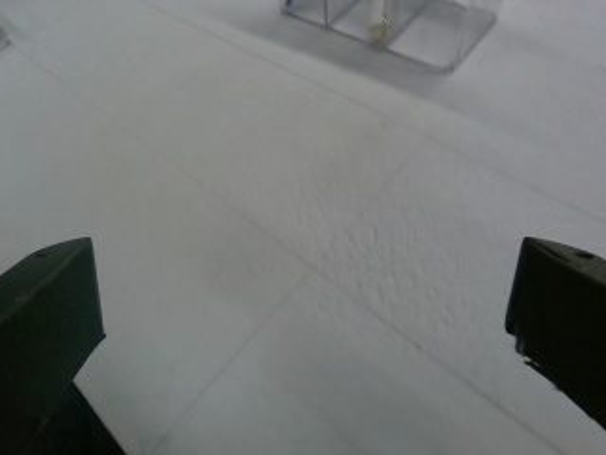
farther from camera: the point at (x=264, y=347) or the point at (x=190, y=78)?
point at (x=190, y=78)
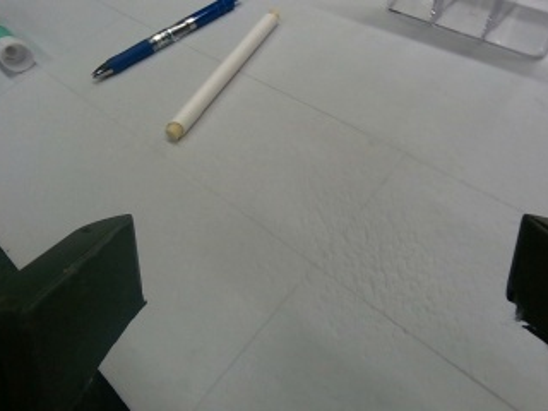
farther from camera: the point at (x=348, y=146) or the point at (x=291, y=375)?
point at (x=348, y=146)
